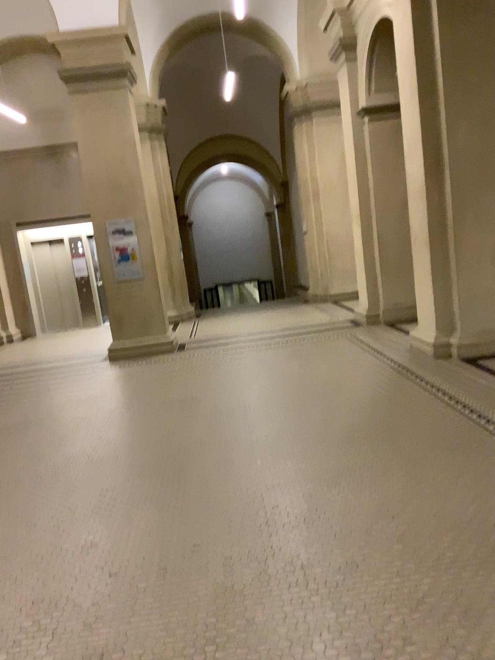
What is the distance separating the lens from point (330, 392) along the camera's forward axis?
483 cm

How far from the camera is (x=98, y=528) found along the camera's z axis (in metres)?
3.00

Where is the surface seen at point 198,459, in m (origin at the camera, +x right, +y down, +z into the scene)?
(-0.33, 0.94, 3.78)

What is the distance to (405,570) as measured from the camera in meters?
2.31

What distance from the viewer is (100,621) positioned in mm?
2232

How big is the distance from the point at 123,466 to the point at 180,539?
116 cm

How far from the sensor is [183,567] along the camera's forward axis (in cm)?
253

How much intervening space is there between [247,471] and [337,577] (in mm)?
1230

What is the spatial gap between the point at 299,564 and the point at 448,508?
846 millimetres

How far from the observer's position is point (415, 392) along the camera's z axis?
4520 millimetres

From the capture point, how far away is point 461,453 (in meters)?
3.31

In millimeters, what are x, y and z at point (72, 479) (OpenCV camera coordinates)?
(-1181, 1064, 3707)

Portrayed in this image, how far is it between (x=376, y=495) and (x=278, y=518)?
551 mm

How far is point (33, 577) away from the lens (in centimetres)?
262

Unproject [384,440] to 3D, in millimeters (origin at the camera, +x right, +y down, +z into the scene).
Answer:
(919, 788, 3645)

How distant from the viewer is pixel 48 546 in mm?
2883
